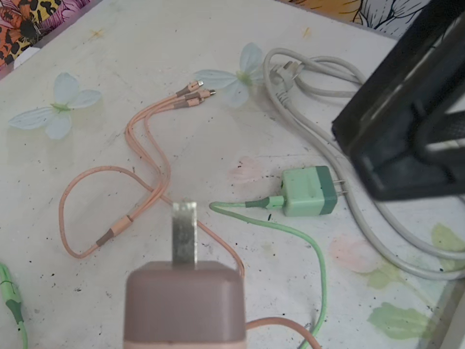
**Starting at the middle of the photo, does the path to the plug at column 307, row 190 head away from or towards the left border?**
Away from

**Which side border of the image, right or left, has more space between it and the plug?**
Left

